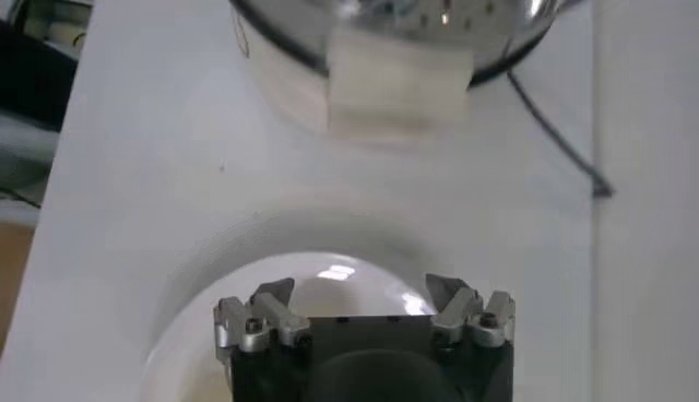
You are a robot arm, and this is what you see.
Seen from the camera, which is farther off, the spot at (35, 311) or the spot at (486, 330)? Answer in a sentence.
Of the spot at (35, 311) and the spot at (486, 330), the one farther from the camera is the spot at (35, 311).
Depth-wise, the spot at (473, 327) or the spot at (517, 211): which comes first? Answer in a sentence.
Out of the spot at (473, 327) and the spot at (517, 211), closest to the camera is the spot at (473, 327).
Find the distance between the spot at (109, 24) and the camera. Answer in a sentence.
In camera coordinates, the spot at (109, 24) has a depth of 15.1in.
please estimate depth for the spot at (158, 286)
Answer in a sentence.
From the viewpoint of this photo, the spot at (158, 286) is 14.1in away.
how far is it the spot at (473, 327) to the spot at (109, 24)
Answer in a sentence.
In the real scene, the spot at (473, 327) and the spot at (109, 24) are separated by 18.2in, point to point.
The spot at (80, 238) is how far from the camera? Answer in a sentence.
The z-distance from the camera to the spot at (80, 238) is 13.9in.
